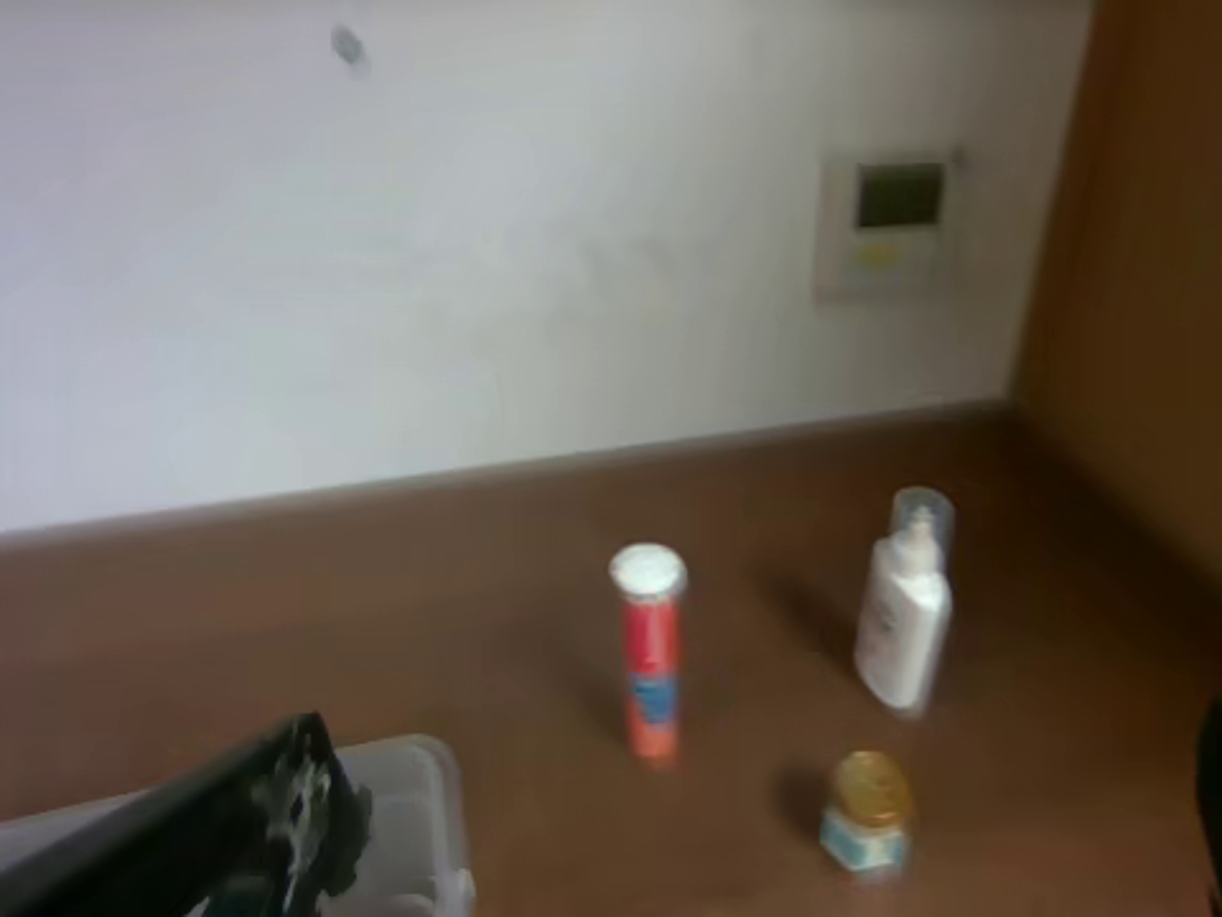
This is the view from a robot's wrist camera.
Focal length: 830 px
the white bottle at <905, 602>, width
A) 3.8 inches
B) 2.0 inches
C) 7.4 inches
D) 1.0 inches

B

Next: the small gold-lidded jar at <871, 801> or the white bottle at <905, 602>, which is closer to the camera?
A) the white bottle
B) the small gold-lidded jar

B

